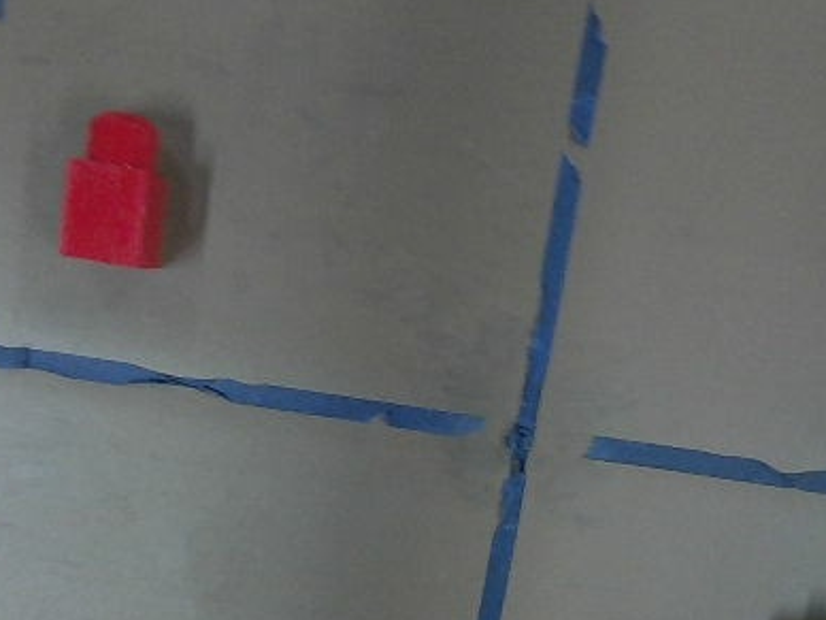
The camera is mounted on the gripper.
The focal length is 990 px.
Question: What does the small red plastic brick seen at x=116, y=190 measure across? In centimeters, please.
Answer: Around 3.7 cm

